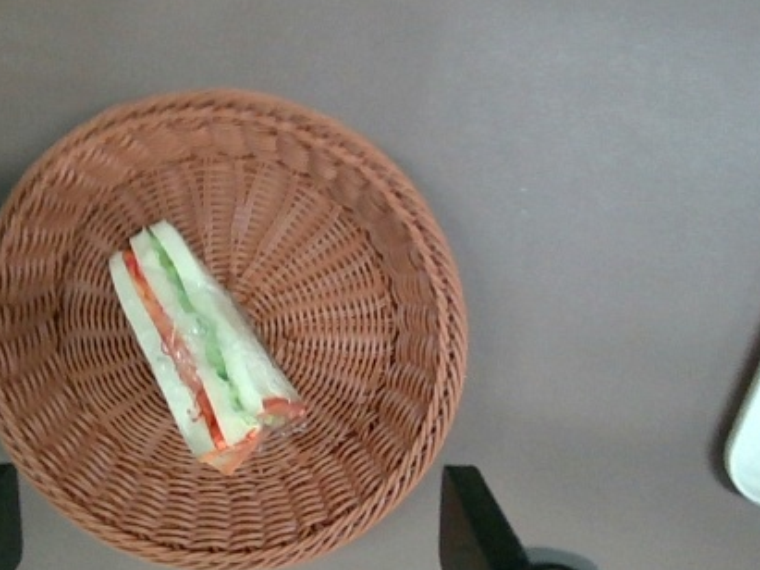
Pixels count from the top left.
From which side should air be blown at the sandwich to move it toward the photo's middle, right or left?
=> left
Looking at a transparency of this image from the side where it reads correctly, is the sandwich to the right or left?
=> left
